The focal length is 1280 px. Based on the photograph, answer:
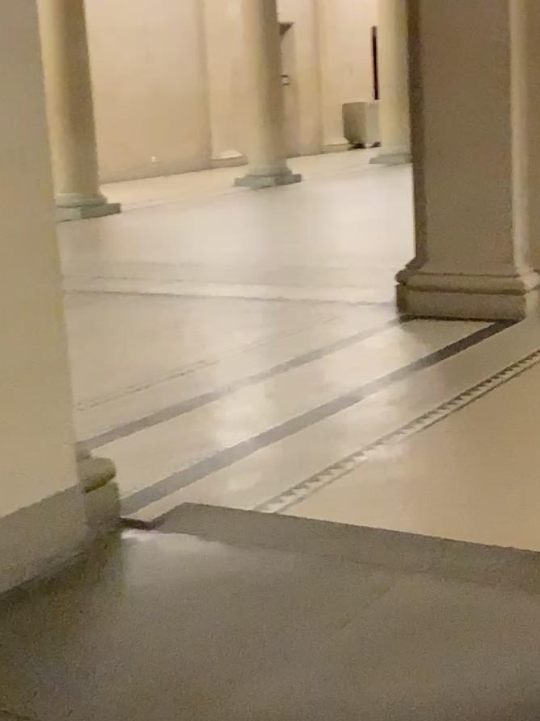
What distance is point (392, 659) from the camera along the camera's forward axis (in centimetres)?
293

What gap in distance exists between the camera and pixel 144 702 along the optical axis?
2801 millimetres

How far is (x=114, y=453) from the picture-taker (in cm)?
445

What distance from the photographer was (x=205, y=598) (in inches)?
131

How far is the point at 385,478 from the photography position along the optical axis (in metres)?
4.19

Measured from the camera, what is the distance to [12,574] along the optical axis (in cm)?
341

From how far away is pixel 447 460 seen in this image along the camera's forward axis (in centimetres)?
433

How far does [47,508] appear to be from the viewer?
3.54 meters
